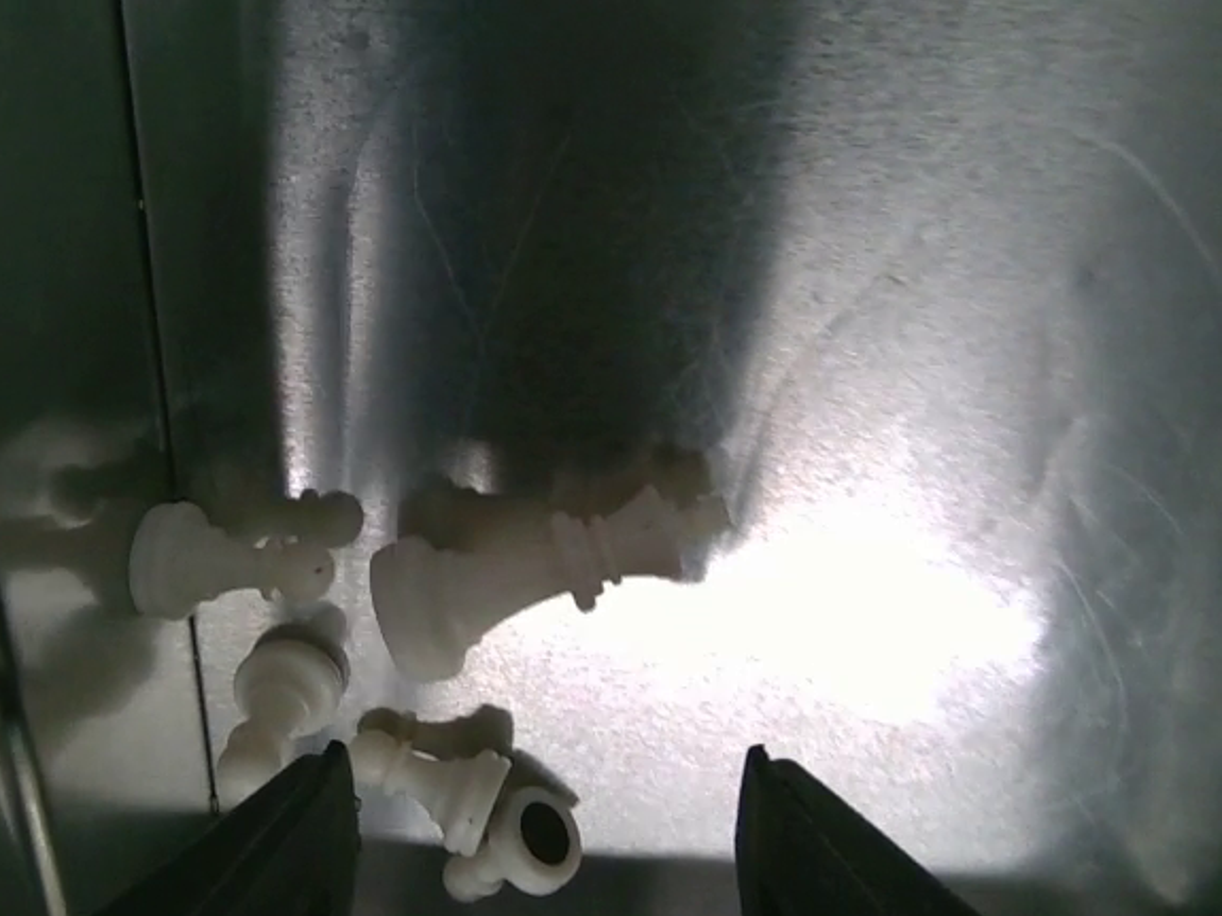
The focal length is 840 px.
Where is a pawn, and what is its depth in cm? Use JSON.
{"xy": [185, 560], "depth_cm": 10.9}
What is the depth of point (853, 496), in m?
0.115
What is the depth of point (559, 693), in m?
0.131
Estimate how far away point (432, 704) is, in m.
0.132
